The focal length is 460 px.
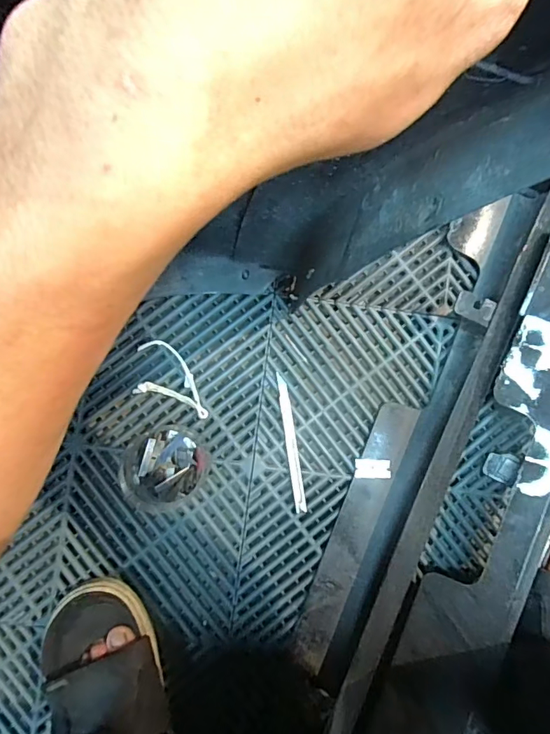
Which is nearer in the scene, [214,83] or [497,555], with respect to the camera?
[214,83]

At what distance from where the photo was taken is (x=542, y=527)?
0.464 metres

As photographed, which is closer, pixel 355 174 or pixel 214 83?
pixel 214 83

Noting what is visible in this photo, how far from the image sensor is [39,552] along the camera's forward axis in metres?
0.515

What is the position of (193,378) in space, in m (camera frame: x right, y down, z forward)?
(-0.092, 0.013, 0.521)

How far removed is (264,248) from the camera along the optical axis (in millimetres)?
473

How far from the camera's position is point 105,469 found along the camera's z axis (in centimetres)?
52.2

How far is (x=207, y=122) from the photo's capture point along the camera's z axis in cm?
8.2

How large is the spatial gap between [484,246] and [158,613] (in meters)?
0.562

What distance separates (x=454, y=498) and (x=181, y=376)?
0.346 meters

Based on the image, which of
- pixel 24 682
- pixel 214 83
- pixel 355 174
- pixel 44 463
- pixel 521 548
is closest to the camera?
pixel 214 83

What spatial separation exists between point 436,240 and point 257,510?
0.377m

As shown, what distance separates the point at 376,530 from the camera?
1.716 feet

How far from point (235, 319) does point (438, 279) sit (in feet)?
0.799

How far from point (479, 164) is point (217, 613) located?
0.508 meters

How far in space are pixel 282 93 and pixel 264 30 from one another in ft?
0.033

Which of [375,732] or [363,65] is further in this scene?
[375,732]

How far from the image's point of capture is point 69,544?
51.4 cm

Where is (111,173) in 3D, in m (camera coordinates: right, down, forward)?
(-0.030, -0.035, 0.084)

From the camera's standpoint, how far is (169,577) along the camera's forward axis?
1.702 ft

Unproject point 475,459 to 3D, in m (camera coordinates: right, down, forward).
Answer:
(0.234, 0.108, 0.540)

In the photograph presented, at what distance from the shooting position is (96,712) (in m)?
0.438

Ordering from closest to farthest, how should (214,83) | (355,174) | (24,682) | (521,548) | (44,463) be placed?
(214,83) < (44,463) < (355,174) < (521,548) < (24,682)
